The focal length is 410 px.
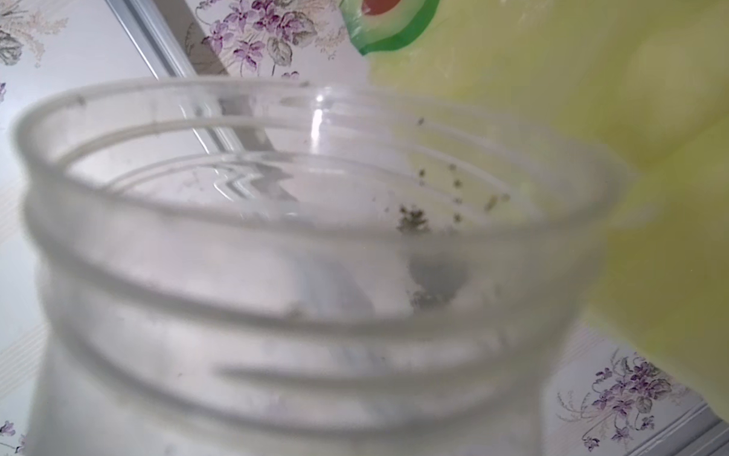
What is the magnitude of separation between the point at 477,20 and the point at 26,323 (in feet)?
1.400

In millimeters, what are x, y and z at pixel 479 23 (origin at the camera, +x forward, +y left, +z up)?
(189, -45, 79)

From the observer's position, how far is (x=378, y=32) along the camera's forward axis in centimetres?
18.9

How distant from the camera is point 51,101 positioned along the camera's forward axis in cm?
30.8

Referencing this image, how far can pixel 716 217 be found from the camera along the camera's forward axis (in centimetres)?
15.5

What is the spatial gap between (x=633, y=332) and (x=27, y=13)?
44.3 centimetres

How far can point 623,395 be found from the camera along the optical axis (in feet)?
1.751

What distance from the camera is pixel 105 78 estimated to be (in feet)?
1.063

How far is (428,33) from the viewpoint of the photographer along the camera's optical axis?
0.627ft

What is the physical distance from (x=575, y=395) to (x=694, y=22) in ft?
1.455

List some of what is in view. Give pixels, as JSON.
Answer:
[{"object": "open jar", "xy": [284, 363]}, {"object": "yellow bag", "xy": [673, 144]}]

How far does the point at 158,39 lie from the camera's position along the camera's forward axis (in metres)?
0.313

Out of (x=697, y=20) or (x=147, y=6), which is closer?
(x=697, y=20)

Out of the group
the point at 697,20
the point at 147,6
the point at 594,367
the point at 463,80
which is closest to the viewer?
the point at 697,20

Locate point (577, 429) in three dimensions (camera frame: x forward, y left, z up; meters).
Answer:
(0.522, -0.235, -0.218)

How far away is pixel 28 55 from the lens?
30.0 cm

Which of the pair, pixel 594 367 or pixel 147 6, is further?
pixel 594 367

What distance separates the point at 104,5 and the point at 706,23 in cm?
38.1
